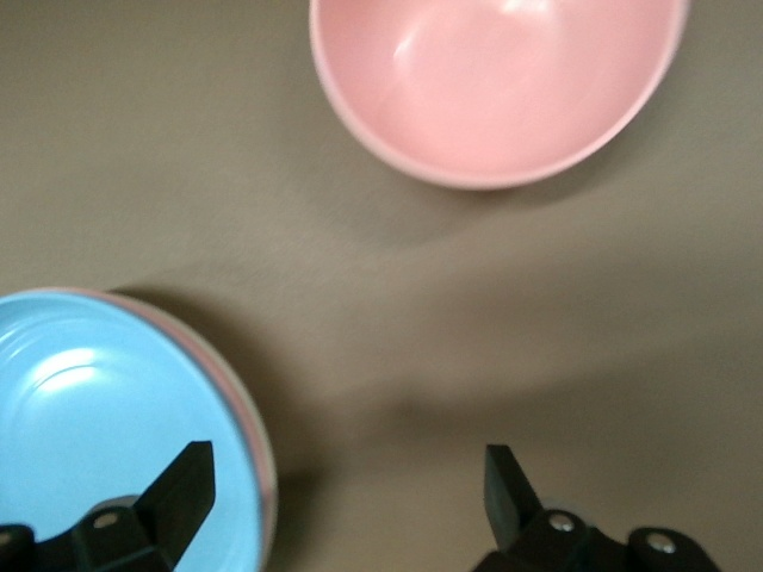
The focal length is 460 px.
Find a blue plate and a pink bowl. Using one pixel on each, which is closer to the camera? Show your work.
Blue plate: at (104, 399), depth: about 24.0 cm
Pink bowl: at (472, 94), depth: about 21.7 cm
Comparison: 21.7 < 24.0
Closer to the camera: pink bowl
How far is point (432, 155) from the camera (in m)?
0.200
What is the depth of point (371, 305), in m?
0.233
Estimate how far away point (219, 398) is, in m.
0.193
